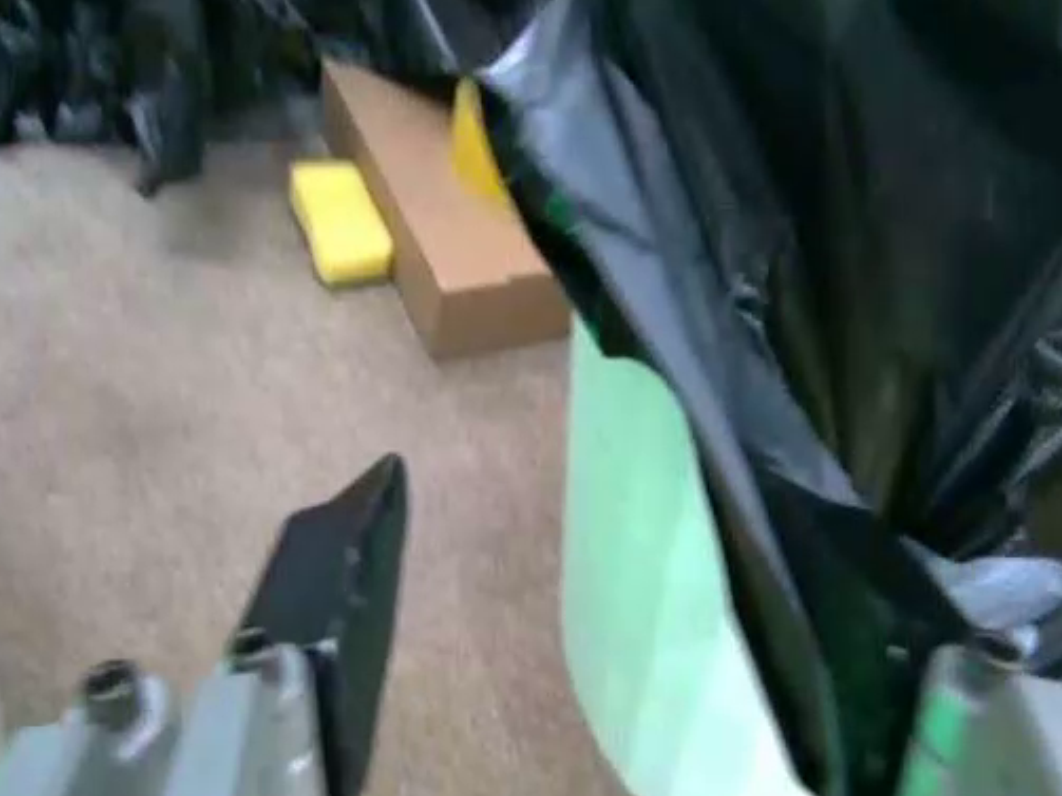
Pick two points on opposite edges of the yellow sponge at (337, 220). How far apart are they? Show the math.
Actual span ≈ 6.7 cm
Edge pixels: (304, 233), (375, 207)
Apparent span = √((375 - 304)² + (233 - 207)²) = 76 px
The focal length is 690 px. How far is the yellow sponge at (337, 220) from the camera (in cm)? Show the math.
Depth = focal length × actual span / apparent span = 690 × 6.7 / 76 = 60.8 cm
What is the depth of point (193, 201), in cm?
61.9
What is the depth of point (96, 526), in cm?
43.3
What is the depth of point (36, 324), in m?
0.502
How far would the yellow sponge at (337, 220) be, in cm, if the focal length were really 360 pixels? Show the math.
Depth = focal length × actual span / apparent span = 360 × 6.7 / 76 = 31.7 cm
